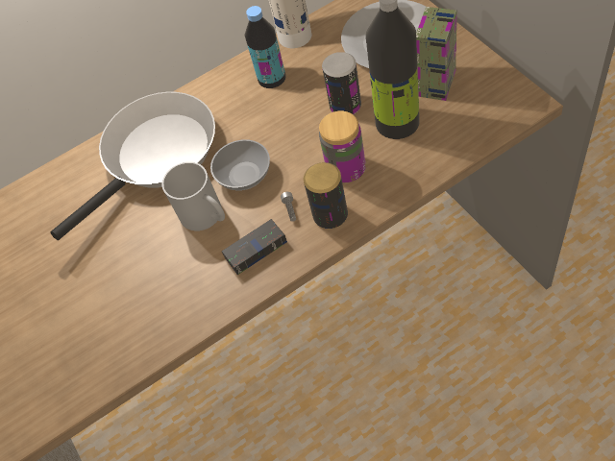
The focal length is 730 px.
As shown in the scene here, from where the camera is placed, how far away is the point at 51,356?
1299 mm

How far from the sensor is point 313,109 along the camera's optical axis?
1519mm

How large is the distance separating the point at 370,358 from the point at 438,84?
942mm

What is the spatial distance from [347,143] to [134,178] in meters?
0.46

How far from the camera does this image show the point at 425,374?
2062 millimetres

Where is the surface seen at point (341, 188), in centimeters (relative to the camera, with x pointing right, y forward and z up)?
(6.0, 128.2, 7.3)

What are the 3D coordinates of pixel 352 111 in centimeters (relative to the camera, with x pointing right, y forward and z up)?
(9.0, 148.4, 24.0)

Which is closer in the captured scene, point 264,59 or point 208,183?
point 208,183

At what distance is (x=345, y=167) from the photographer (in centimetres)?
136.0

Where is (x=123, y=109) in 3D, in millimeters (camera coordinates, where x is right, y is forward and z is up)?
(-384, 1541, 252)

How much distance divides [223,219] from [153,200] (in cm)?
18.3

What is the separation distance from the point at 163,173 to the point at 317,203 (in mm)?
371

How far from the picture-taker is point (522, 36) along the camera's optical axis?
1.56 m

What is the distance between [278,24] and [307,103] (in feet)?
0.64

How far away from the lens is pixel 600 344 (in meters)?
2.03

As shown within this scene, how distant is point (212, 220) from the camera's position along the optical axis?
139.0 centimetres

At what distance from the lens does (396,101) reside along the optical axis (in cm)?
135.3

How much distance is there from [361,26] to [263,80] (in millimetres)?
258

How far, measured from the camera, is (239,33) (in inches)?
77.27
